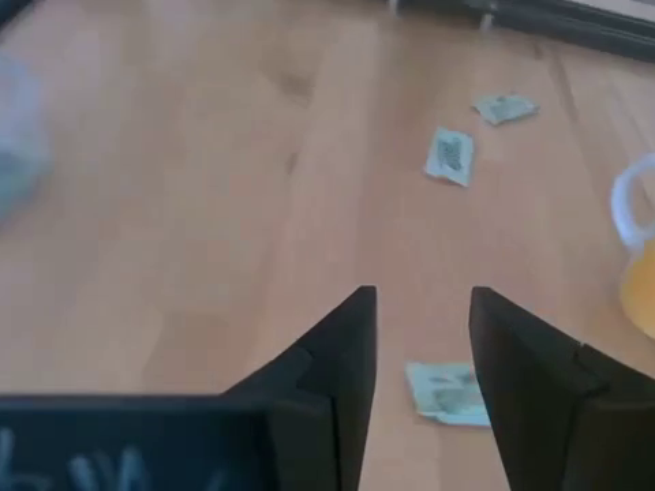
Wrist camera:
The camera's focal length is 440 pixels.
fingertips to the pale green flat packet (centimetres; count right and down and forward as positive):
+2, +9, +9
